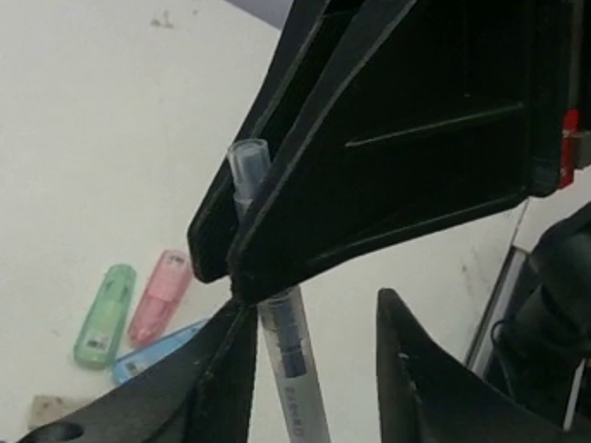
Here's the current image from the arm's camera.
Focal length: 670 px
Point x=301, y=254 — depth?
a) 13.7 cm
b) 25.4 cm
a)
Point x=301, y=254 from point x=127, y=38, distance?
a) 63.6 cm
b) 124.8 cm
a)
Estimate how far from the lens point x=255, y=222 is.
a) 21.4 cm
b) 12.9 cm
b)
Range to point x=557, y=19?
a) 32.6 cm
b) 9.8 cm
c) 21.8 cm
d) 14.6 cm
d)
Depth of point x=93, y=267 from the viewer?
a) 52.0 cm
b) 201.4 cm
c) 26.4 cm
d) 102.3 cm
a)
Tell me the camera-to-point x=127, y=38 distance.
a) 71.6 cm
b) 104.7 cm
a)
